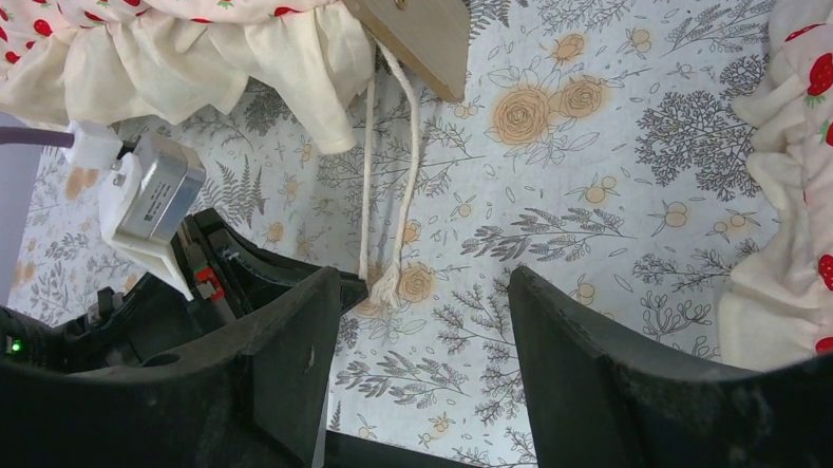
The fingertips would draw level with the paw-cut end board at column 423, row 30 after a forward move of 0.20 metres.
The gripper's remaining advance to be level with the strawberry blanket at column 793, row 315 is 0.02 metres.
Measured sideways from the fingers, the position of the strawberry blanket at column 793, row 315 is 0.17 metres to the right.
